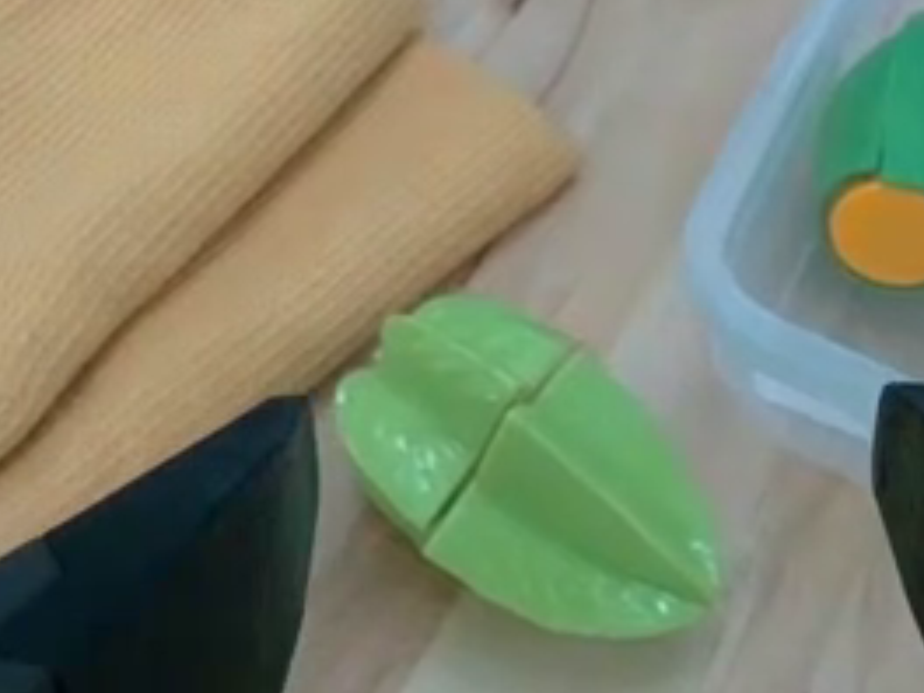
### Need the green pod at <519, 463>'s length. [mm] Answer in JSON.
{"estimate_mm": 77}

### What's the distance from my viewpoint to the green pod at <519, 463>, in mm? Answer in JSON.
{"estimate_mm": 202}

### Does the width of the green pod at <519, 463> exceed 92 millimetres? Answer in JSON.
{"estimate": false}

